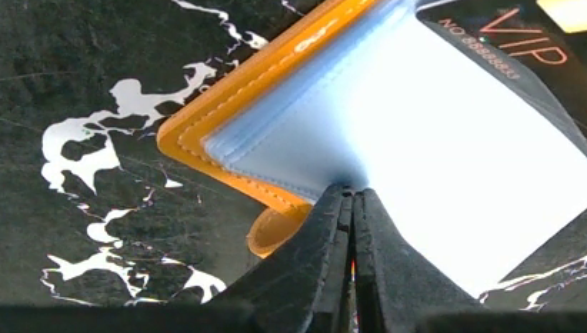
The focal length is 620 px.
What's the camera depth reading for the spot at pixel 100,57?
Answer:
11.8 cm.
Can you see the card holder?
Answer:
Yes.
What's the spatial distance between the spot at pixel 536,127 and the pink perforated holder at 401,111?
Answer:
Not in frame.
